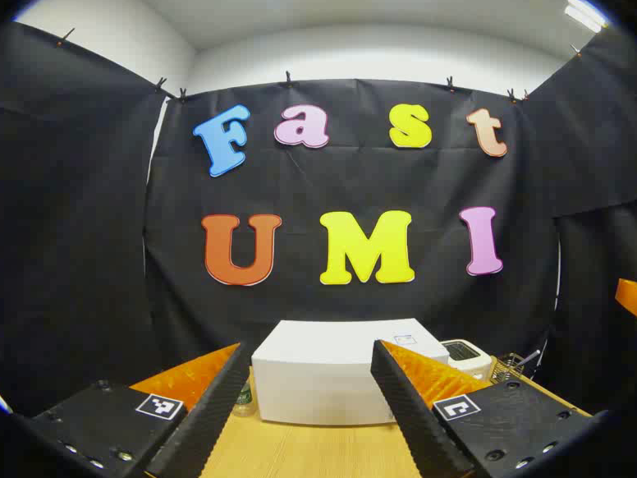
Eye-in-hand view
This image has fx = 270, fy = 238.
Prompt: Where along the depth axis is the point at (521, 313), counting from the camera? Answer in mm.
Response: 776 millimetres

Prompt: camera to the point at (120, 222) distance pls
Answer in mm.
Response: 764 millimetres

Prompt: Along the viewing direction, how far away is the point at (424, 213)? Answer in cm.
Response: 89.4 centimetres

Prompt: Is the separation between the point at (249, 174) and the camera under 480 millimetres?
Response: No

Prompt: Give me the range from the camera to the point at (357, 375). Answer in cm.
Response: 43.0 centimetres

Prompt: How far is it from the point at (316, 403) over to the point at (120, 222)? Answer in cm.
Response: 90.9 centimetres

